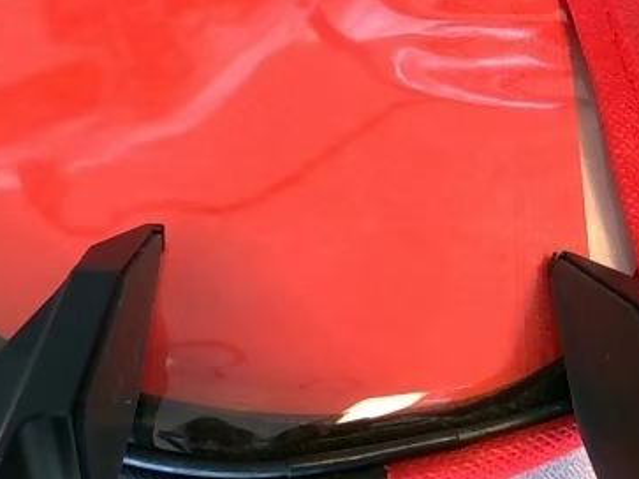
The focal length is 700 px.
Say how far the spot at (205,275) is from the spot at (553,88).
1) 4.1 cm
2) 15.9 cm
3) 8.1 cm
3
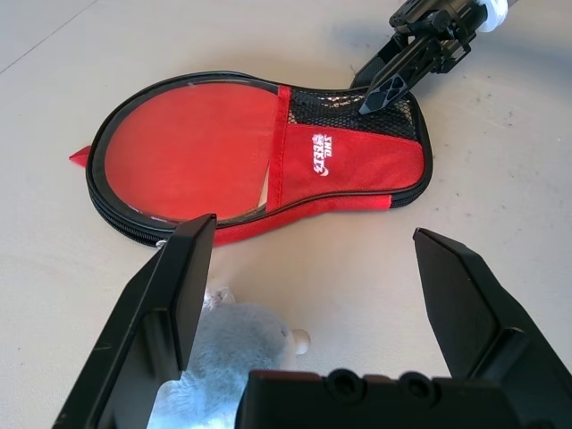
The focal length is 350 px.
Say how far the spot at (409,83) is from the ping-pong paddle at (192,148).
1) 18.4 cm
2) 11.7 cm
1
